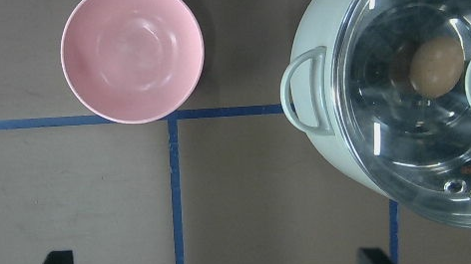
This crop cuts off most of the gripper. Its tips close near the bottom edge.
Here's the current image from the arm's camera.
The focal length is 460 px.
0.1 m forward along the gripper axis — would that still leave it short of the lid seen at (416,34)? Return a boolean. True
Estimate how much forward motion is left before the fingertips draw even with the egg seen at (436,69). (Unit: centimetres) 26.9 cm
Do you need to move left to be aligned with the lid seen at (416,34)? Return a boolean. False
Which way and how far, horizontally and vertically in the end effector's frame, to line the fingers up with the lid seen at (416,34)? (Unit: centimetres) Right 21.8 cm, then up 8.6 cm
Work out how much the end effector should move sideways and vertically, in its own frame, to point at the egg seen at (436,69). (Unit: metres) Right 0.227 m, then up 0.053 m
